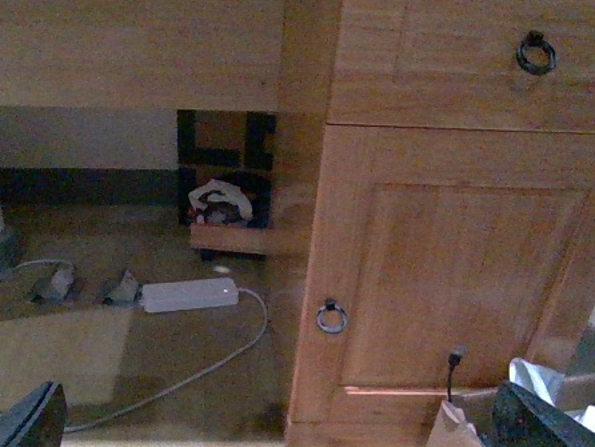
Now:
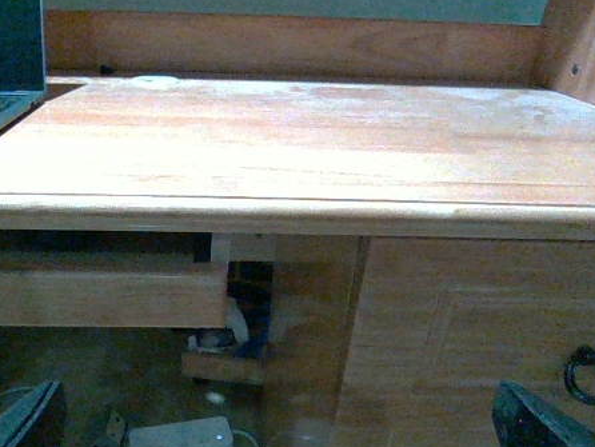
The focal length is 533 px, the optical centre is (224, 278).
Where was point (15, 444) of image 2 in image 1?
on the gripper
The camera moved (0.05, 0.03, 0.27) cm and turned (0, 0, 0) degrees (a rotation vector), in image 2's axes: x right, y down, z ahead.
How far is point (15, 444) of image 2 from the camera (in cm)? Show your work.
Match in image 1: it moves with the camera, so can't triangulate
Depth ≈ 8.2 cm
